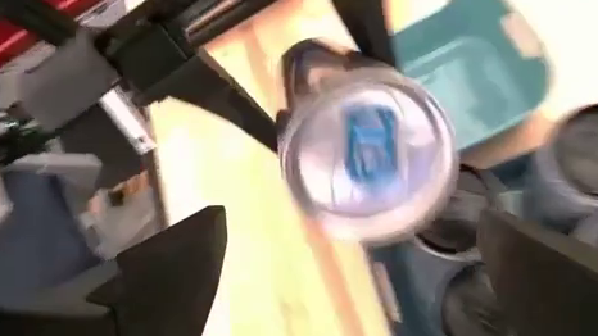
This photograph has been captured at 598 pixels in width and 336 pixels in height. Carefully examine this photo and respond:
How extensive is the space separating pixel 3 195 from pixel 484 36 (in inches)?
33.20

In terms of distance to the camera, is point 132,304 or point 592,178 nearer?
point 132,304

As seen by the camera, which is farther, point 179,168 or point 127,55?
point 179,168

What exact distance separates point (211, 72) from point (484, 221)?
0.108 m

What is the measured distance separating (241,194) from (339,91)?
37.2 centimetres

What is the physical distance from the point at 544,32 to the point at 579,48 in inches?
1.34

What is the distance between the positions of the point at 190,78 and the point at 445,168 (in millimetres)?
95

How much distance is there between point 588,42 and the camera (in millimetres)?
368

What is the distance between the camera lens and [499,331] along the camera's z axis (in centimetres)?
21.3

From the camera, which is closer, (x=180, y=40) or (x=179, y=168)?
(x=180, y=40)

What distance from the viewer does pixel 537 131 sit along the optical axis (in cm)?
36.9

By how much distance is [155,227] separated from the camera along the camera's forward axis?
51.7 cm

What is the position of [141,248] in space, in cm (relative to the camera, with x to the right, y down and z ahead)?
(-2.9, 1.5, 8.0)

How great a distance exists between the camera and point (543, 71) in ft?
1.060

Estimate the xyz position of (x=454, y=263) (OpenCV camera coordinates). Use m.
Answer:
(0.086, 0.052, 0.228)

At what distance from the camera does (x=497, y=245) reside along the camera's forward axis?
9.6 cm

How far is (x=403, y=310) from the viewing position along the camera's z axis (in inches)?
12.82

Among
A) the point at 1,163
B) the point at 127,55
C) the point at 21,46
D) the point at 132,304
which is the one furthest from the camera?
the point at 21,46

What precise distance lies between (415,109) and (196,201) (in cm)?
41.8

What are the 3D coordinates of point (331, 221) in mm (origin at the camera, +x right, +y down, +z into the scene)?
(10, 16, 126)

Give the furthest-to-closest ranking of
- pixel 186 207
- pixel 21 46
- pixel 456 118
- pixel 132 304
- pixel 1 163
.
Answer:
1. pixel 21 46
2. pixel 1 163
3. pixel 186 207
4. pixel 456 118
5. pixel 132 304

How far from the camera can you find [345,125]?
12.2 cm

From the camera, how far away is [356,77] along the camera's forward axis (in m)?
0.123
